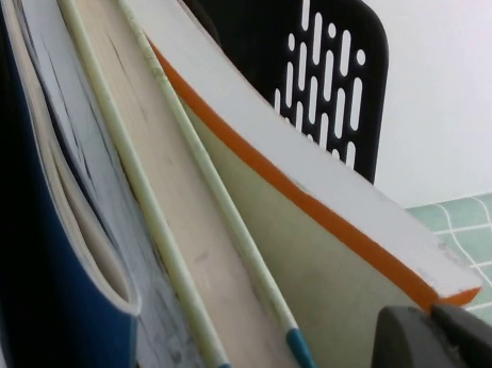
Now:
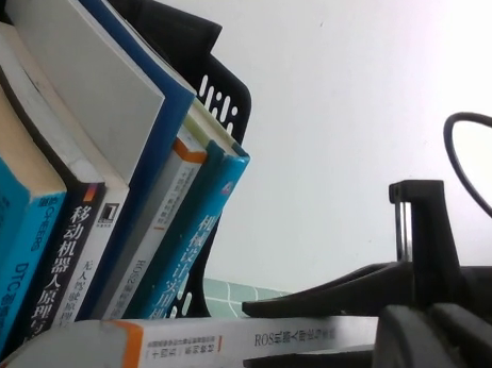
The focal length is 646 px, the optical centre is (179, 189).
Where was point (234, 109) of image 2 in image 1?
[360, 53]
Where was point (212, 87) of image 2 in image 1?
[319, 16]
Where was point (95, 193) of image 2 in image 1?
out of view
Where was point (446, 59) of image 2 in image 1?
out of view
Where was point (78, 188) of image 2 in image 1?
out of view
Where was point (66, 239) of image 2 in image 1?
out of view
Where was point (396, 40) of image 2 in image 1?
out of view
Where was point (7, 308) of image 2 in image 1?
out of view
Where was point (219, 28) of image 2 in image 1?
out of view
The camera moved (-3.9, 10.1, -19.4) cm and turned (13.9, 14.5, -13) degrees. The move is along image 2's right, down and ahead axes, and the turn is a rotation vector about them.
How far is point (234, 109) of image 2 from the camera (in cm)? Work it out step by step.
Match in image 1: (360, 53)
Lens distortion: small
With the camera's turn undone = (360, 53) rotated by (-13.9, -14.5, 13) degrees = (198, 237)
Parallax in y = 237 - 109 = 128 px
Pixels from centre = 237 - 189 = 48 px
Depth = (focal length × move down - pixels from centre × move ahead) / parallax = (646 × 10.1 - 48 × (-19.4)) / 128 = (6524.6 - (-931.2)) / 128 = 7455.8 / 128 = 58.2 cm
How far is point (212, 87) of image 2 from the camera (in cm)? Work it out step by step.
Match in image 1: (319, 16)
Lens distortion: small
With the camera's turn undone = (319, 16) rotated by (-13.9, -14.5, 13) degrees = (168, 194)
Parallax in y = 194 - 87 = 107 px
Pixels from centre = 194 - 189 = 5 px
Depth = (focal length × move down - pixels from centre × move ahead) / parallax = (646 × 10.1 - 5 × (-19.4)) / 107 = (6524.6 - (-97)) / 107 = 6621.6 / 107 = 61.9 cm
